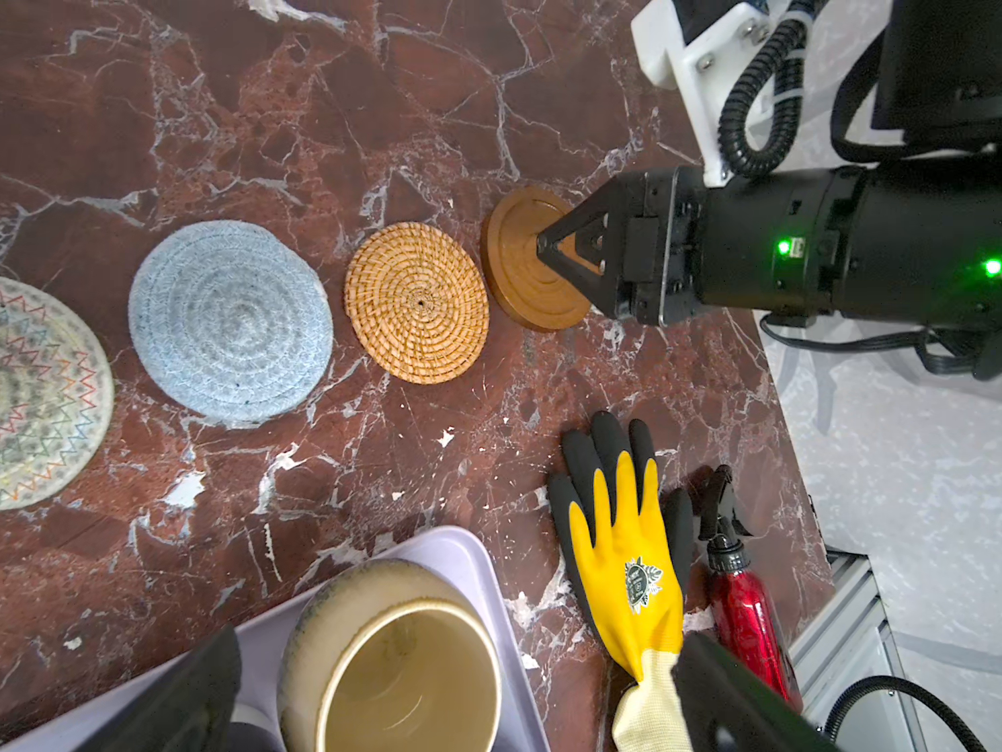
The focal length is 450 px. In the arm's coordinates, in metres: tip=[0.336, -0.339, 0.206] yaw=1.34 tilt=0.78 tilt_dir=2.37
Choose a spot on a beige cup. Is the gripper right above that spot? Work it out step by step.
Beige cup: at (388, 670)
Spot straight below the gripper: (299, 554)
Gap right in the image ≈ 0.050 m
Gap up in the image ≈ -0.061 m
Image right, in the arm's axes = (cos(yaw), sin(yaw)) = (cos(1.34), sin(1.34)) = (0.229, 0.973)
Image up, in the arm's axes = (-sin(yaw), cos(yaw)) = (-0.973, 0.229)
Move = gap right * image right + gap up * image up = 0.050 * (0.229, 0.973) + (-0.061) * (-0.973, 0.229) = (0.071, 0.035) m
New position = tip + move = (0.336, -0.339) + (0.071, 0.035) = (0.407, -0.304) m
Distance to move = sqrt(0.071^2 + 0.035^2) = 0.079 m
Lined up (within 0.02 m)? 0.079 >= 0.02, so no
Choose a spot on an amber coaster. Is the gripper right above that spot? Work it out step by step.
Amber coaster: at (415, 290)
Spot straight below the gripper: (299, 554)
Gap right in the image ≈ 0.067 m
Gap up in the image ≈ 0.162 m
Image right, in the arm's axes = (cos(yaw), sin(yaw)) = (cos(1.34), sin(1.34)) = (0.229, 0.973)
Image up, in the arm's axes = (-sin(yaw), cos(yaw)) = (-0.973, 0.229)
Move = gap right * image right + gap up * image up = 0.067 * (0.229, 0.973) + 0.162 * (-0.973, 0.229) = (-0.142, 0.102) m
New position = tip + move = (0.336, -0.339) + (-0.142, 0.102) = (0.194, -0.237) m
Distance to move = sqrt((-0.142)^2 + 0.102^2) = 0.175 m
Lined up (within 0.02 m)? 0.175 >= 0.02, so no
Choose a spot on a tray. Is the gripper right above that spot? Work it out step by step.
Tray: at (447, 550)
Spot straight below the gripper: (299, 554)
Gap right in the image ≈ 0.093 m
Gap up in the image ≈ -0.003 m
Image right, in the arm's axes = (cos(yaw), sin(yaw)) = (cos(1.34), sin(1.34)) = (0.229, 0.973)
Image up, in the arm's axes = (-sin(yaw), cos(yaw)) = (-0.973, 0.229)
Move = gap right * image right + gap up * image up = 0.093 * (0.229, 0.973) + (-0.003) * (-0.973, 0.229) = (0.024, 0.090) m
New position = tip + move = (0.336, -0.339) + (0.024, 0.090) = (0.360, -0.249) m
Distance to move = sqrt(0.024^2 + 0.090^2) = 0.093 m
Lined up (within 0.02 m)? 0.093 >= 0.02, so no
